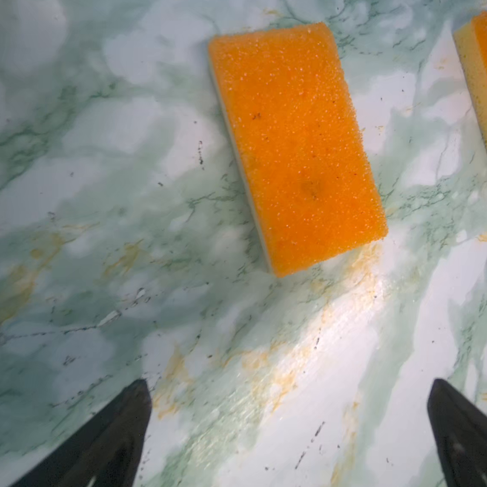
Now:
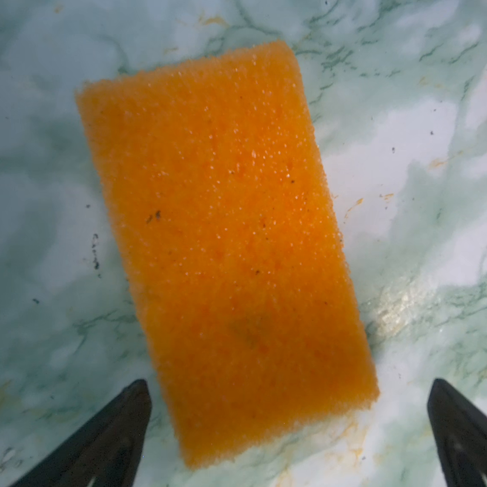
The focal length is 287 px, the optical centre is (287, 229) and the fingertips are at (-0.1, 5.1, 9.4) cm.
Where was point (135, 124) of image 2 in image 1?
[244, 61]
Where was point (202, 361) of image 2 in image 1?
[286, 206]
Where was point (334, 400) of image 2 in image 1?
[362, 235]
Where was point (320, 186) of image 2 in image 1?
[349, 105]
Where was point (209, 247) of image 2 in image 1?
[288, 137]
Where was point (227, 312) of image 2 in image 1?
[300, 176]
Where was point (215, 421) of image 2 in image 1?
[294, 245]
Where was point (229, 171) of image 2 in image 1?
[298, 93]
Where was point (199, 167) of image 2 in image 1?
[281, 90]
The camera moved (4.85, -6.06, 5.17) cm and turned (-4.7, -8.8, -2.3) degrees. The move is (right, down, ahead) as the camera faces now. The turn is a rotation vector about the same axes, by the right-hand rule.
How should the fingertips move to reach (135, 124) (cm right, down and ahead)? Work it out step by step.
In image 1: (244, 61)
Lens distortion: small
Corrected for the turn = (244, 61) rotated by (4.7, 8.8, 2.3) degrees = (295, 29)
Disparity in x = 295 - 135 = 160 px
Pixels from centre = 295 - 287 = 8 px
Depth = (focal length * move right - pixels from centre * move ahead) / disparity = (287 * 4.85 - 8 * 5.17) / 160 = (1391.95 - 41.36) / 160 = 1350.59 / 160 = 8.4 cm
Right of the camera ~ -4.5 cm
Down from the camera ~ -2.9 cm
Offset = (right, down, depth) - fingertips = (-4.5, -2.9, 8.4) - (-0.1, 5.1, 9.4) = (-4.4, -8.0, -1.0) cm
Between the fingers? no
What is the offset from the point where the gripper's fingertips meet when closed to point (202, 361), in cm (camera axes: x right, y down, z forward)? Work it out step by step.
In image 1: (286, 206)
Lens distortion: small
Corrected for the turn = (286, 206) rotated by (4.7, 8.8, 2.3) degrees = (332, 183)
Disparity in y = 183 - 361 = -178 px
Pixels from centre = 183 - 229 = -46 px
Depth = (focal length * move down - pixels from centre * move ahead) / disparity = (287 * (-6.06) - (-46) * 5.17) / (-178) = (-1739.22 - (-237.82)) / (-178) = -1501.4 / (-178) = 8.4 cm
Right of the camera ~ -2.5 cm
Down from the camera ~ 3.6 cm
Offset = (right, down, depth) - fingertips = (-2.5, 3.6, 8.4) - (-0.1, 5.1, 9.4) = (-2.4, -1.5, -1.0) cm
Between the fingers? maybe
